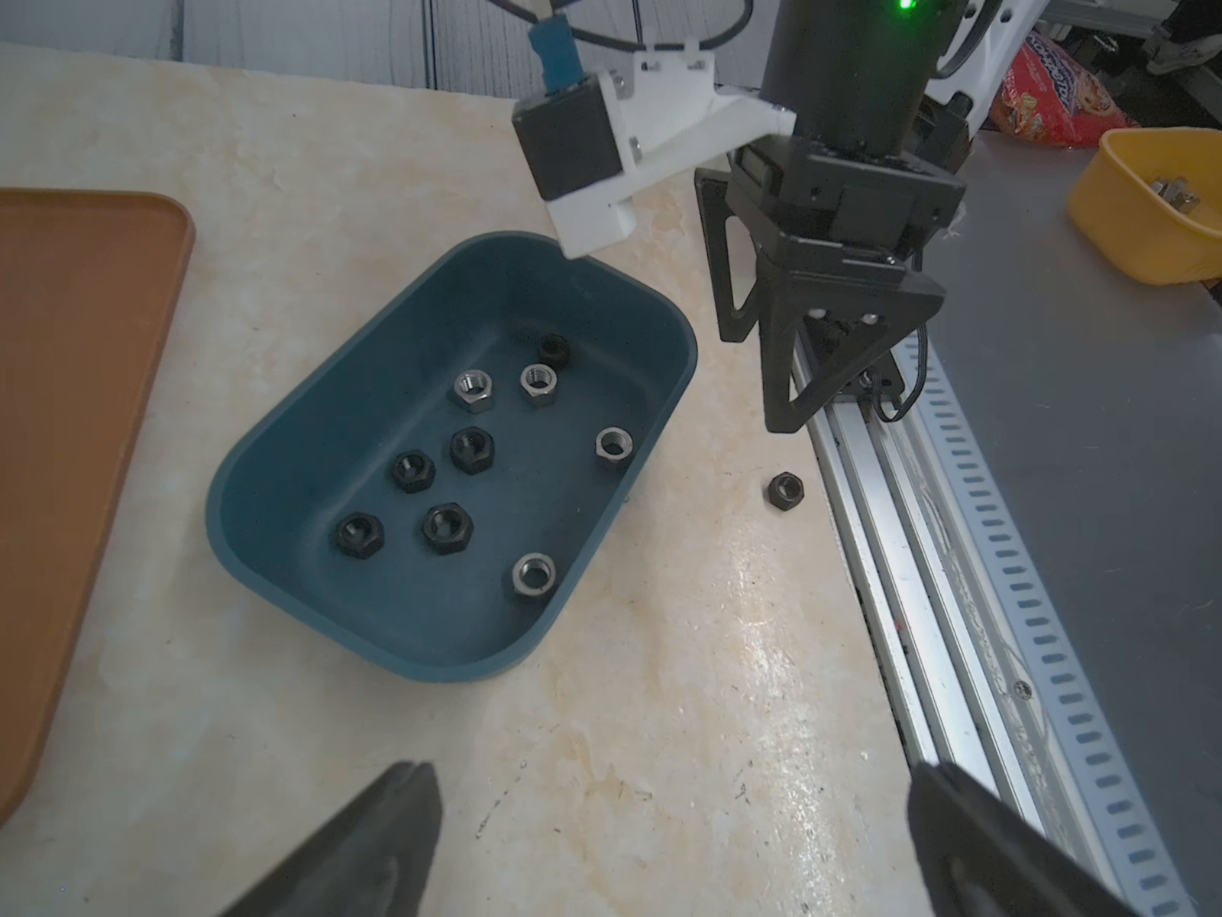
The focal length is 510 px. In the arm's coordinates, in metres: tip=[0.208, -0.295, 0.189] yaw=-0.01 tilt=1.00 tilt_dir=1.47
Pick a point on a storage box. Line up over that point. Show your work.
Storage box: at (417, 620)
Going straight down, the gripper lands at: (607, 793)
Gap right in the picture ≈ -0.103 m
Gap up in the picture ≈ 0.074 m
Picture right, in the arm's axes = (cos(yaw), sin(yaw)) = (cos(-0.01), sin(-0.01)) = (1.000, -0.010)
Picture up, in the arm's axes = (-sin(yaw), cos(yaw)) = (0.010, 1.000)
Move = gap right × picture right + gap up × picture up = -0.103 × (1.000, -0.010) + 0.074 × (0.010, 1.000) = (-0.102, 0.075) m
Target = tip + move = (0.208, -0.295) + (-0.102, 0.075) = (0.106, -0.220) m
Length of the move = √((-0.102)² + 0.075²) = 0.127 m
Already lined up (within 0.02 m)? 0.127 ≥ 0.02, so no
